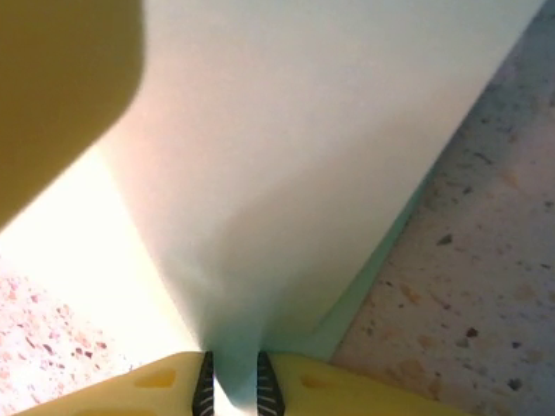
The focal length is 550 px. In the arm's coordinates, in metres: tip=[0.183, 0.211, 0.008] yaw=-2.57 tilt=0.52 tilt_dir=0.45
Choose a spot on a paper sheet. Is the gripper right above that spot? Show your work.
Paper sheet: pixel (328, 34)
Going straight down, the gripper lands at: (243, 370)
Offset right in the image ~ 0.013 m
Offset up in the image ~ 0.058 m
Image right, in the arm's axes = (cos(yaw), sin(yaw)) = (cos(-2.57), sin(-2.57)) = (-0.841, -0.541)
Image up, in the arm's axes = (-sin(yaw), cos(yaw)) = (0.541, -0.841)
Move = offset right * image right + offset up * image up = 0.013 * (-0.841, -0.541) + 0.058 * (0.541, -0.841) = (0.020, -0.056) m
Goal = tip + move = (0.183, 0.211) + (0.020, -0.056) = (0.203, 0.155) m
Length of the move = sqrt(0.020**2 + (-0.056)**2) = 0.059 m
Lined up (within 0.02 m)? 0.059 >= 0.02, so no
